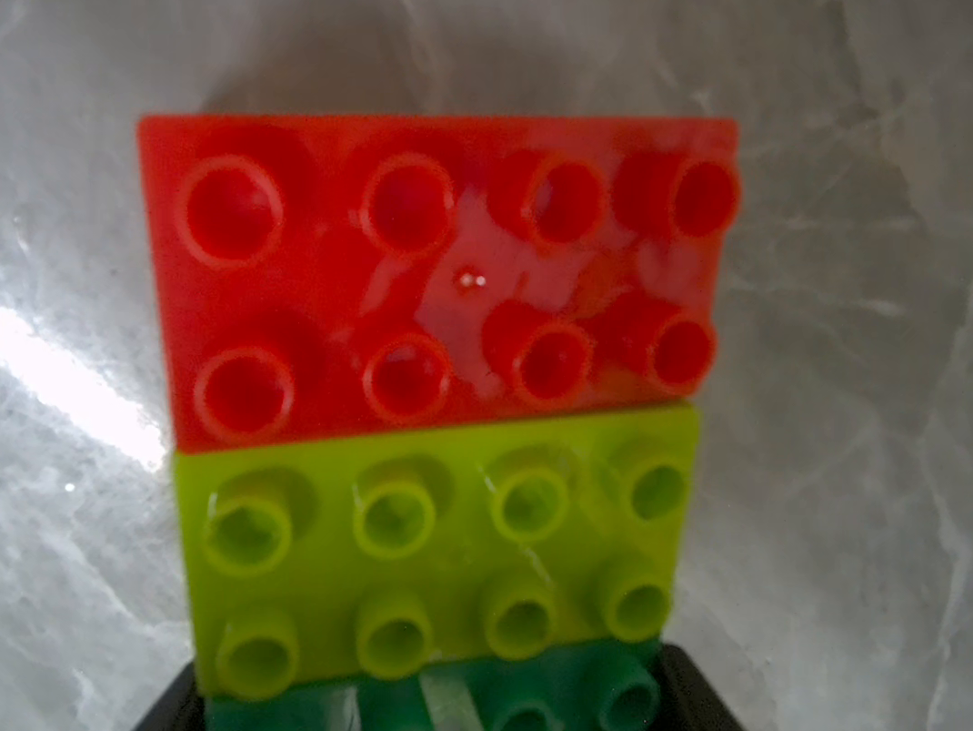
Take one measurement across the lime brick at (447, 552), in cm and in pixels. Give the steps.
Actual span ≈ 6.2 cm
Opposite edges: (188, 581), (681, 526)
Span in the image = √((681 − 188)² + (581 − 526)²) = 496 px
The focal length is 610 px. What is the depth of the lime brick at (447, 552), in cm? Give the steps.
Depth = focal length × actual span / span in the image = 610 × 6.2 / 496 = 7.6 cm
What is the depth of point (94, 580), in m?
0.11
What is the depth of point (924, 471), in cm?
13.6
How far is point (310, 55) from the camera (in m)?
0.09
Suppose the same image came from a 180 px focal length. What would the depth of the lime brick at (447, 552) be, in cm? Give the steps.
Depth = focal length × actual span / span in the image = 180 × 6.2 / 496 = 2.2 cm
